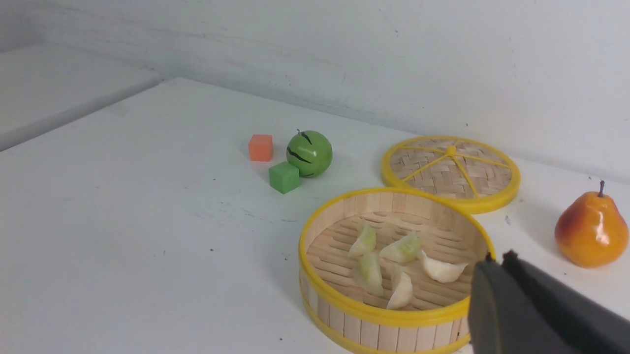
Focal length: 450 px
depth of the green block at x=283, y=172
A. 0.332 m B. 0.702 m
B
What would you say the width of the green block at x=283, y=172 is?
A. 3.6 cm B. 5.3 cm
B
